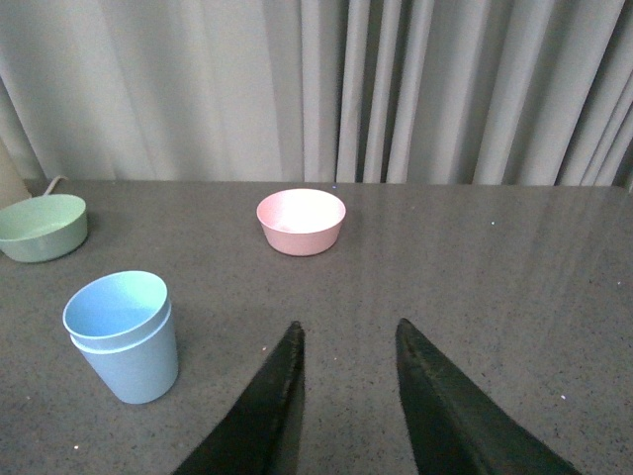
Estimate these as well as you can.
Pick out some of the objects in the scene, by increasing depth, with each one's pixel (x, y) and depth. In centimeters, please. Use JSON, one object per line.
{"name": "light blue cup", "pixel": [121, 323], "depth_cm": 35.3}
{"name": "light green bowl", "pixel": [45, 228], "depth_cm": 58.3}
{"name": "pink bowl", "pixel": [294, 222], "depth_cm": 59.6}
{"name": "gray curtain", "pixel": [526, 92], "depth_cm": 61.0}

